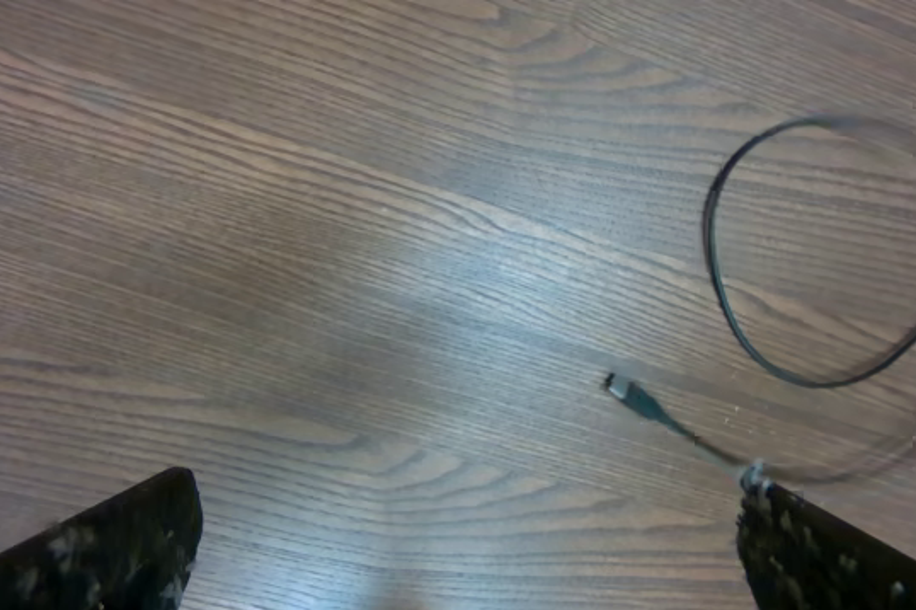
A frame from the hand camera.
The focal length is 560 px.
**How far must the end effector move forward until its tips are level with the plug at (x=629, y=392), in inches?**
9.4

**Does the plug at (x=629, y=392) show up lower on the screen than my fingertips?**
no

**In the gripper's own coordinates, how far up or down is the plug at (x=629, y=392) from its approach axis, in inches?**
down 5.6

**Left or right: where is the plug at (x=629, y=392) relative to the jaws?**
right

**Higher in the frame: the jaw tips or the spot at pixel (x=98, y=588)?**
the jaw tips

